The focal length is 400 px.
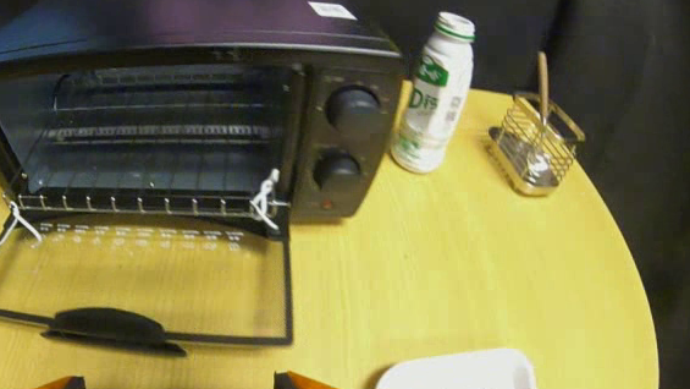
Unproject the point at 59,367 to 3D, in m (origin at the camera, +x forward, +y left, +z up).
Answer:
(0.223, 0.208, -0.158)

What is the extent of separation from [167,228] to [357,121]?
0.685 ft

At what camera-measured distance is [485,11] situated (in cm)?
71.2

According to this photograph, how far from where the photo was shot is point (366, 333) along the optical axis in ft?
1.042

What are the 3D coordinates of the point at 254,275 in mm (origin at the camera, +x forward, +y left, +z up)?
(332, 76, -80)

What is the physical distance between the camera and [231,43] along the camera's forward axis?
230 millimetres

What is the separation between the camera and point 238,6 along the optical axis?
0.936 ft

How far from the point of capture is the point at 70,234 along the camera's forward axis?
0.310 m

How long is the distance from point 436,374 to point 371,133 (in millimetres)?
221

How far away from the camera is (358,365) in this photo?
0.296 meters

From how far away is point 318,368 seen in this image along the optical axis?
287 millimetres

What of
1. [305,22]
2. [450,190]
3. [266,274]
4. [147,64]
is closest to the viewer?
[147,64]

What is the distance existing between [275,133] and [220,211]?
86 mm

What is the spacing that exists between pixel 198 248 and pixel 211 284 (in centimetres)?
4.3

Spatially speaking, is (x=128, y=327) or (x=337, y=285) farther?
(x=337, y=285)

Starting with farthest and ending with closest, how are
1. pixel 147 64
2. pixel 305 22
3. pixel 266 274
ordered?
pixel 266 274 > pixel 305 22 > pixel 147 64

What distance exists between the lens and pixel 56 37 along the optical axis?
0.214 m

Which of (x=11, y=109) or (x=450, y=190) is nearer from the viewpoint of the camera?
(x=11, y=109)

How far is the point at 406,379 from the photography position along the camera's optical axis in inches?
11.34

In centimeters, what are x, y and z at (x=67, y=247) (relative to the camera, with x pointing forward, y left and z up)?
(30.0, 25.1, -5.6)

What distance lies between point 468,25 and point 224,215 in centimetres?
31.9

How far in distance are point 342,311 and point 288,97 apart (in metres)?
0.200
